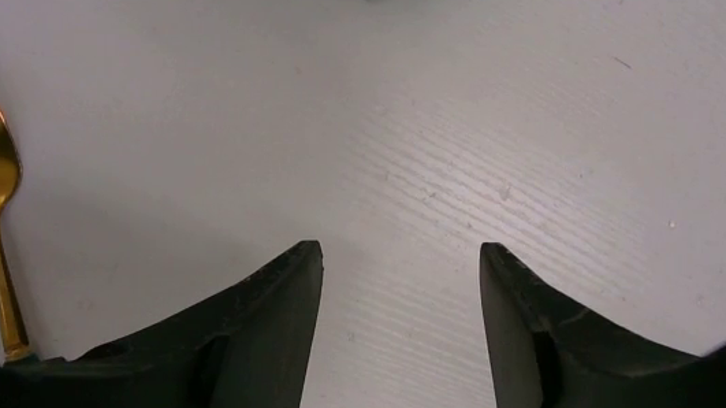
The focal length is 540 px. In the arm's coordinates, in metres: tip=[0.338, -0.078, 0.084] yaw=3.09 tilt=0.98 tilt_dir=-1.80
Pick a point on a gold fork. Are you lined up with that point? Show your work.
Gold fork: at (4, 166)
Where the gripper would land if it went straight down: (368, 246)
Gap right in the picture ≈ -0.131 m
Gap up in the picture ≈ 0.030 m
Picture right, in the arm's axes = (cos(yaw), sin(yaw)) = (cos(3.09), sin(3.09)) = (-0.999, 0.052)
Picture up, in the arm's axes = (-sin(yaw), cos(yaw)) = (-0.052, -0.999)
Move = gap right * picture right + gap up * picture up = -0.131 * (-0.999, 0.052) + 0.030 * (-0.052, -0.999) = (0.129, -0.037) m
Target = tip + move = (0.338, -0.078) + (0.129, -0.037) = (0.467, -0.115) m
Distance to move = sqrt(0.129^2 + (-0.037)^2) = 0.134 m
Lined up (within 0.02 m)? 0.134 >= 0.02, so no
